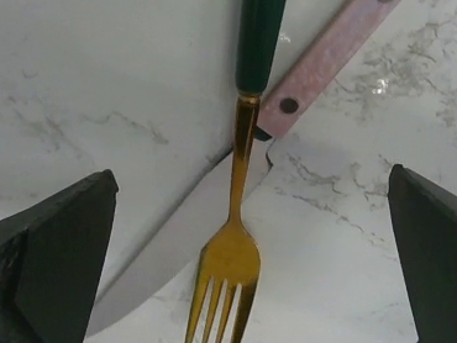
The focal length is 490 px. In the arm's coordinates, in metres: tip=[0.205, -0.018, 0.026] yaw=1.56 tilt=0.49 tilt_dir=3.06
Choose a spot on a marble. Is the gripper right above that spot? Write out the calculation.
Marble: at (43, 37)
Going straight down, the gripper lands at: (248, 153)
Gap right in the picture ≈ -0.063 m
Gap up in the picture ≈ 0.040 m
Picture right, in the arm's axes = (cos(yaw), sin(yaw)) = (cos(1.56), sin(1.56)) = (0.011, 1.000)
Picture up, in the arm's axes = (-sin(yaw), cos(yaw)) = (-1.000, 0.011)
Move = gap right × picture right + gap up × picture up = -0.063 × (0.011, 1.000) + 0.040 × (-1.000, 0.011) = (-0.041, -0.063) m
Target = tip + move = (0.205, -0.018) + (-0.041, -0.063) = (0.164, -0.081) m
Distance to move = √((-0.041)² + (-0.063)²) = 0.075 m
Lined up (within 0.02 m)? 0.075 ≥ 0.02, so no
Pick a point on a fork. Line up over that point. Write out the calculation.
Fork: at (230, 260)
Going straight down, the gripper lands at: (248, 153)
Gap right in the picture ≈ -0.008 m
Gap up in the picture ≈ -0.045 m
Picture right, in the arm's axes = (cos(yaw), sin(yaw)) = (cos(1.56), sin(1.56)) = (0.011, 1.000)
Picture up, in the arm's axes = (-sin(yaw), cos(yaw)) = (-1.000, 0.011)
Move = gap right × picture right + gap up × picture up = -0.008 × (0.011, 1.000) + (-0.045) × (-1.000, 0.011) = (0.045, -0.008) m
Target = tip + move = (0.205, -0.018) + (0.045, -0.008) = (0.250, -0.026) m
Distance to move = √(0.045² + (-0.008)²) = 0.046 m
Lined up already (within 0.02 m)? 0.046 ≥ 0.02, so no
